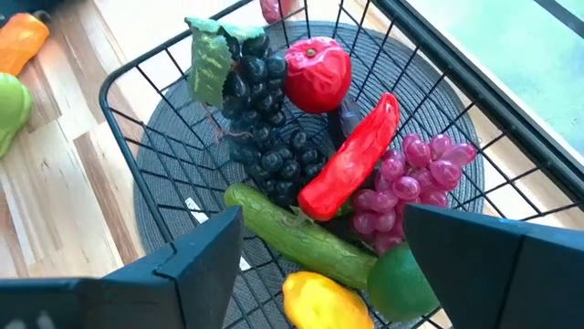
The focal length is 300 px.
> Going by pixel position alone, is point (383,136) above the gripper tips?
Yes.
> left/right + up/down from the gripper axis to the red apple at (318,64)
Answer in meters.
0.008 meters right, 0.048 meters up.
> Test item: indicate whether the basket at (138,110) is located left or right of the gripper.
Left.
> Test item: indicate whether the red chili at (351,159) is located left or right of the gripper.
Right.
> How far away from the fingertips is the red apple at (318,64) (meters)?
Approximately 0.170 meters.
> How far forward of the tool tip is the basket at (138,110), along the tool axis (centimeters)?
Approximately 25.6 centimeters.
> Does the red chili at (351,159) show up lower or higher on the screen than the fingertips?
Higher.
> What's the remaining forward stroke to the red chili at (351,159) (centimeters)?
Approximately 13.5 centimeters.
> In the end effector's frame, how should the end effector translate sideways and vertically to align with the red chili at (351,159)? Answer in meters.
0.035 meters right, 0.026 meters down.
